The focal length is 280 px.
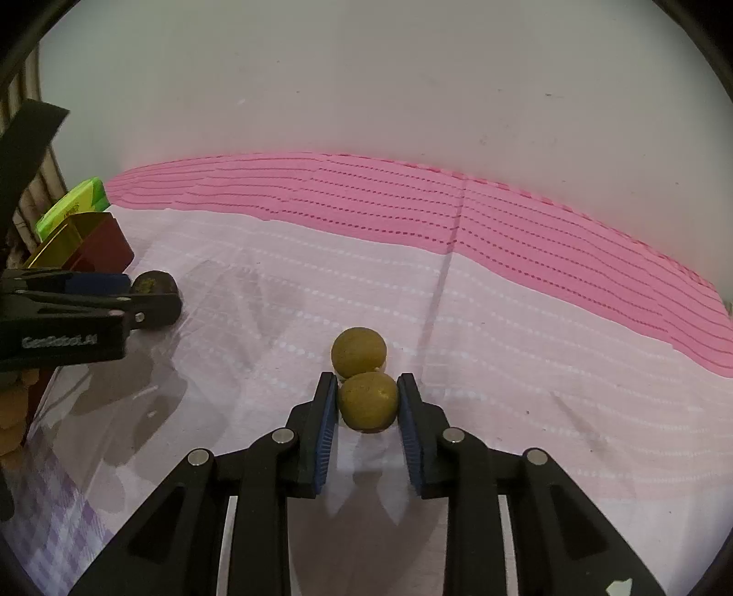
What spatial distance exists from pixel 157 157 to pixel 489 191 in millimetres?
556

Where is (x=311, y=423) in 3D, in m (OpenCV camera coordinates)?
(-0.017, 0.036, 0.085)

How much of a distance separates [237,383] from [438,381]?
98 millimetres

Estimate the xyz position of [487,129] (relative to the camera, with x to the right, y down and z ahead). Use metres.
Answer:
(0.125, -0.185, 0.224)

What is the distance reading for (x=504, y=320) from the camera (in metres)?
0.151

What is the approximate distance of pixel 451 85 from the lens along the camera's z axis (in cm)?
20.3

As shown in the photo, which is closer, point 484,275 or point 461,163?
point 484,275

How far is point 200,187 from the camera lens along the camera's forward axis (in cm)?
27.1

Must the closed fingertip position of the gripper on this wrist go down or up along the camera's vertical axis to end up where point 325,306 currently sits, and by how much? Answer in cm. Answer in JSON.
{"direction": "up", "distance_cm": 3.9}

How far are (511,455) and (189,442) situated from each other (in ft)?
0.446

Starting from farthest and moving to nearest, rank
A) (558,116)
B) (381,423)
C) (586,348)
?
(558,116)
(586,348)
(381,423)

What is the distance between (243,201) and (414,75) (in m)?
0.213

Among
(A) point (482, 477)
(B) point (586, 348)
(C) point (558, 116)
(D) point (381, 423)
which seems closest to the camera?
(A) point (482, 477)

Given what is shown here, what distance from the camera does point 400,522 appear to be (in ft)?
0.290

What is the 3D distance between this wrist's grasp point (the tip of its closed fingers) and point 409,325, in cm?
4.2

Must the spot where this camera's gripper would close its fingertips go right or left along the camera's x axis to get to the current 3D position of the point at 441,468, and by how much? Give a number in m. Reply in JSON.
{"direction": "right", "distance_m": 0.020}

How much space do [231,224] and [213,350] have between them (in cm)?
12.7

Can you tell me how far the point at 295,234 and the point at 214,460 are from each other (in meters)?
0.169

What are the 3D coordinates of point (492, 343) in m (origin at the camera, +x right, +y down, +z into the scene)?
(0.069, 0.018, 0.141)

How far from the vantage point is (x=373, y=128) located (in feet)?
0.865

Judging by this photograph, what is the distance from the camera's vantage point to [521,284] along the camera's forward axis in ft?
0.562

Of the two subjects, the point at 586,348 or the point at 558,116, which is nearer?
the point at 586,348

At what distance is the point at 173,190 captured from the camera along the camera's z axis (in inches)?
10.93

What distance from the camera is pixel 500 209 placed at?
0.226m

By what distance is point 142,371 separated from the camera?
0.417 feet

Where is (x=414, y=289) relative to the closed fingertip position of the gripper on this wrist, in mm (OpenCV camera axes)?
(28, -49, 37)

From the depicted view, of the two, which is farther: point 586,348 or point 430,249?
point 430,249
